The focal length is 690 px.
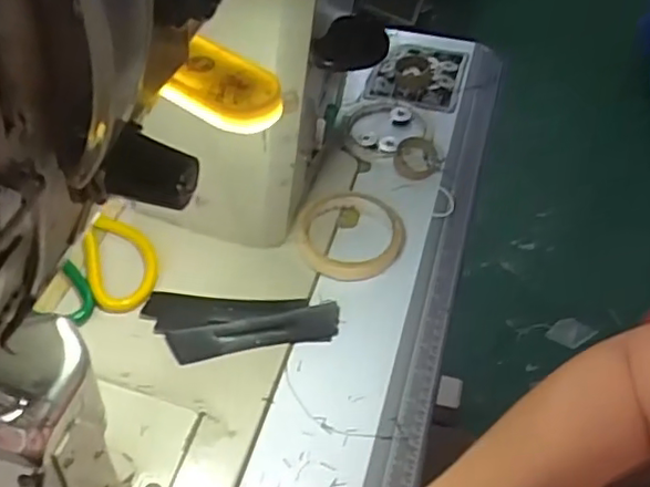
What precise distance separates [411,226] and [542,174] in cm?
98.5

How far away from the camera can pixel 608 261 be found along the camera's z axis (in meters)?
1.477

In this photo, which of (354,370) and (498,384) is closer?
(354,370)

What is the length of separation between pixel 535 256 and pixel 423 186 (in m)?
0.965

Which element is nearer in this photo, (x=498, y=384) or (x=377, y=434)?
(x=377, y=434)

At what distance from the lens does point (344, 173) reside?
647 millimetres

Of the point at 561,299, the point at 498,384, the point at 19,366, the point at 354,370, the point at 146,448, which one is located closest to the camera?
the point at 19,366

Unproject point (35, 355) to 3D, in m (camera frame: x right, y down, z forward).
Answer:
(-0.127, 0.049, 0.309)

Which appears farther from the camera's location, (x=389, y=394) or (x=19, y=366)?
(x=389, y=394)

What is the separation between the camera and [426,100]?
28.20 inches

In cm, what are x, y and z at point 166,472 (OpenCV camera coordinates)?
(-10.2, 14.8, 45.2)

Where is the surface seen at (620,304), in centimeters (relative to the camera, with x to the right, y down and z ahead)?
(63.1, 13.1, 145.3)

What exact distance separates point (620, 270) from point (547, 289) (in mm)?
159

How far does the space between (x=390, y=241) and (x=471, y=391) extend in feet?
2.713

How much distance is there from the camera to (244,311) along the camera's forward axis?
1.771 feet

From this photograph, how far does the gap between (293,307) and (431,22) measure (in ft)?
5.674

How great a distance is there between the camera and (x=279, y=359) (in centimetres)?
52.0

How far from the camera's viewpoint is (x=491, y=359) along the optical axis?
4.468ft

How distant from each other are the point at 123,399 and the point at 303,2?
0.287 metres

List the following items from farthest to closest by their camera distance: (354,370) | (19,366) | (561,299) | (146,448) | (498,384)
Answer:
1. (561,299)
2. (498,384)
3. (354,370)
4. (146,448)
5. (19,366)

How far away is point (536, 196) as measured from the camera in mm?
1509

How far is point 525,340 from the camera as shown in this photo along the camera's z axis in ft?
4.566

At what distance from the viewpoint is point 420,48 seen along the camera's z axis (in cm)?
75.9
